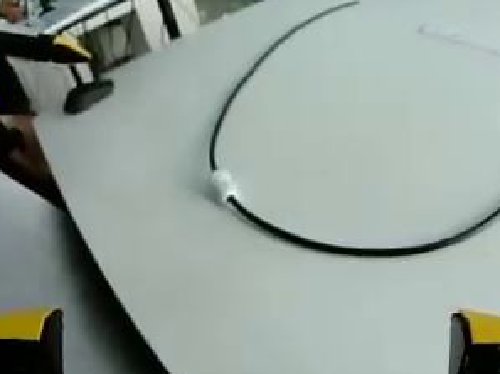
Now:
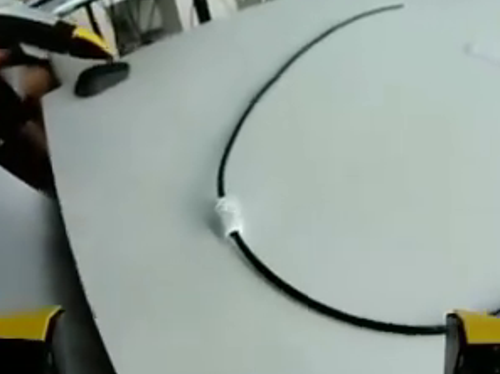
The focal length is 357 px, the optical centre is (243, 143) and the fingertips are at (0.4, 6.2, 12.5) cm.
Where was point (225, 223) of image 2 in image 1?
[221, 191]
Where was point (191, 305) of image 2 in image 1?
[200, 261]
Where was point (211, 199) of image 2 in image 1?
[206, 174]
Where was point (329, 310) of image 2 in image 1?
[321, 246]
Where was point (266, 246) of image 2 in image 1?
[260, 205]
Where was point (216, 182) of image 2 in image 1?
[208, 160]
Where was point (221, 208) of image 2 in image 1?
[216, 179]
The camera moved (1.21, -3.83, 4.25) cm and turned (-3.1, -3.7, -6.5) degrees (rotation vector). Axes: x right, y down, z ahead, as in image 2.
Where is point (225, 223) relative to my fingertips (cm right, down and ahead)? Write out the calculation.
In image 1: (221, 191)
Lens distortion: small
Without the rotation = (221, 191) rotated by (3.1, 3.7, 6.5) degrees = (240, 170)
Shift in y = 170 − 223 = -53 px
Pixels from centre = 170 − 143 = 27 px
Depth = (focal length × move down − pixels from centre × move ahead) / shift = (357 × (-3.83) − 27 × 4.25) / (-53) = (-1367.31 − 114.75) / (-53) = -1482.06 / (-53) = 28.0 cm
Right of the camera = (x − centre x) × depth / focal length = (225 − 243) × 28.0 / 357 = -1.4 cm
Down from the camera = (y − centre y) × depth / focal length = (223 − 143) × 28.0 / 357 = 6.3 cm
From the fingertips = (right, down, depth) − fingertips = (-1.4, 6.3, 28.0) − (0.4, 6.2, 12.5) = (-1.8, 0.1, 15.5) cm
Between the fingers? no
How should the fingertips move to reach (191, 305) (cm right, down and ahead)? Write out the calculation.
In image 1: (200, 261)
Lens distortion: too large to triangulate
Estimated depth ≈ 23.0 cm
Right of the camera ≈ -3.7 cm
Down from the camera ≈ 11.4 cm
From the fingertips = (right, down, depth) − fingertips = (-3.7, 11.4, 23.0) − (0.4, 6.2, 12.5) = (-4.1, 5.2, 10.5) cm
Between the fingers? no
